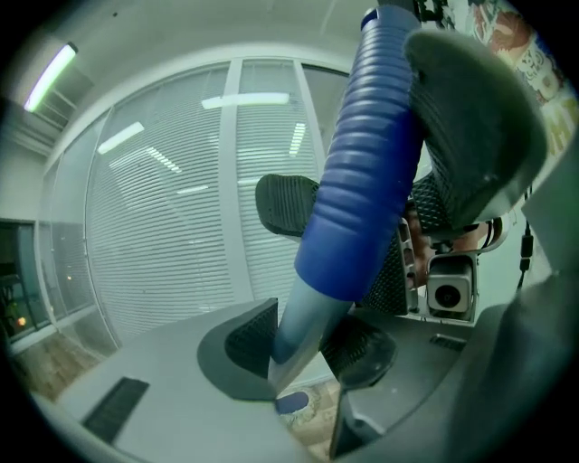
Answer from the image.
Question: The surface at 192,219 is how far from the camera in centimeters?
Answer: That's 55.4 centimeters.

Question: what depth is the surface at 204,151 at
Use centimeters.
Answer: The depth is 56.5 centimeters.

Question: What distance is the surface at 234,120 from the camera at in centimeters?
Answer: The camera is 58.2 centimeters from the surface at 234,120.

Question: How far does the surface at 289,121 lie from the point of view of this shot in centimeters?
Answer: 64.6 centimeters from the camera.

Question: the depth at the surface at 232,288 in centimeters?
Answer: That's 58.5 centimeters.

